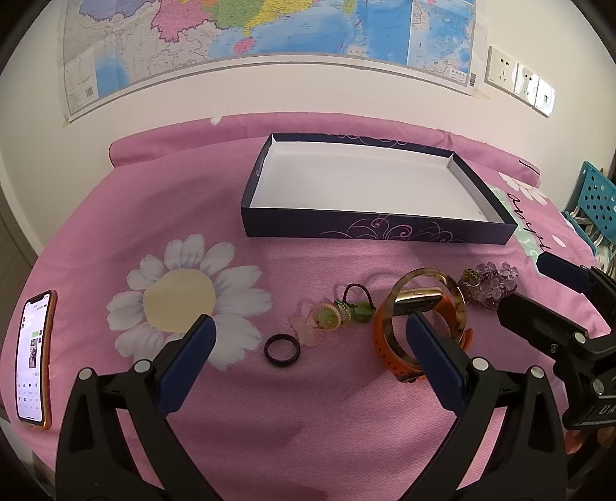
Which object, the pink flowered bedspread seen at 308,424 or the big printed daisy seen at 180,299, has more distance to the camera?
the big printed daisy

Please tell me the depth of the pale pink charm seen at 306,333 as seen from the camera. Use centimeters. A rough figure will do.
15 cm

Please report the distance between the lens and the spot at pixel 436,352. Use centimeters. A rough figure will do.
8 cm

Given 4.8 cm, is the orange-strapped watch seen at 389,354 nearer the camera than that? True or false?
false

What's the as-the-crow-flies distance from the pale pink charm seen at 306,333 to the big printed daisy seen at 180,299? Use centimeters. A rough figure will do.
10 cm

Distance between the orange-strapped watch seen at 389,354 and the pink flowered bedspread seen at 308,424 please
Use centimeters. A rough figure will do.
6 cm

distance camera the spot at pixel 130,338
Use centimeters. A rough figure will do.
13 cm

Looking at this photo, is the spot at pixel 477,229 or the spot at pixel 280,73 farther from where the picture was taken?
the spot at pixel 280,73

